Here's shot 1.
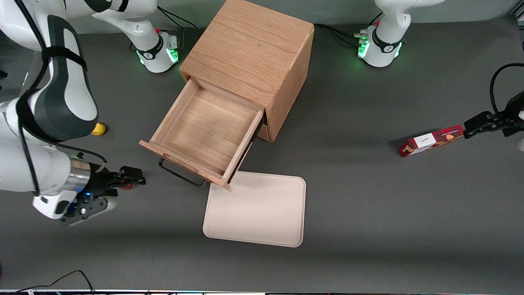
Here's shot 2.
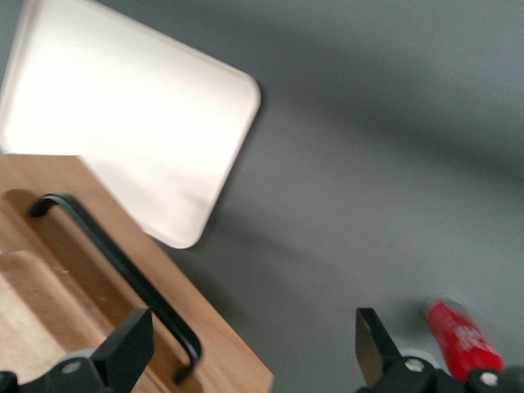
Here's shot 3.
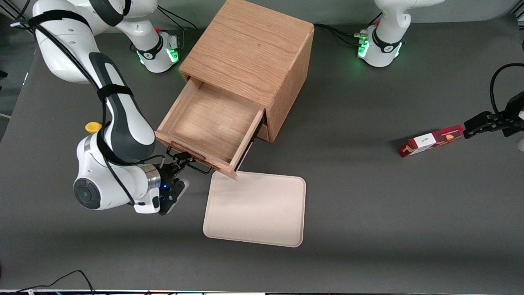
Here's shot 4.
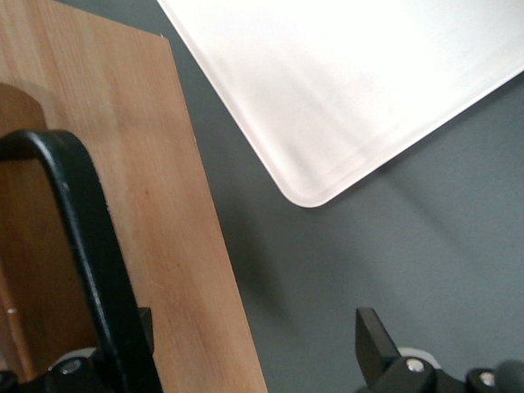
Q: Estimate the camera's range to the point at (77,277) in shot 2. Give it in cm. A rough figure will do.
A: 24 cm
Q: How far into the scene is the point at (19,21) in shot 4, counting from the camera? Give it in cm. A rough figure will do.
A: 14 cm
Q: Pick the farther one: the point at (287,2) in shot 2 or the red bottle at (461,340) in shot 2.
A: The point at (287,2) in shot 2
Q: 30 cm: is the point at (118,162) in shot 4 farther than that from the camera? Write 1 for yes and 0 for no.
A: 0
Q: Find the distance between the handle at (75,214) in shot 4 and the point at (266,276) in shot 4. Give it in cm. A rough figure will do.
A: 32 cm
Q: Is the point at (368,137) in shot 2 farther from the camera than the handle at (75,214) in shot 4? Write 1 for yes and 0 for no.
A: 1
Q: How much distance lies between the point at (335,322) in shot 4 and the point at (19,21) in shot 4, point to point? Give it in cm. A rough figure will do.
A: 35 cm
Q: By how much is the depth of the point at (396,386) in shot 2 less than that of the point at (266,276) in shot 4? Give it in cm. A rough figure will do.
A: 32 cm
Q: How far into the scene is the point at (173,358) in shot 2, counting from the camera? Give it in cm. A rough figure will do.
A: 24 cm
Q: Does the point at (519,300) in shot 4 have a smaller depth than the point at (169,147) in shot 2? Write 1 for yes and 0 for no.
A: 1
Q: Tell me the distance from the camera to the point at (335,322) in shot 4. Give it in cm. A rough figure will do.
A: 37 cm
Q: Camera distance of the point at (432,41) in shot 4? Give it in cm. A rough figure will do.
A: 27 cm
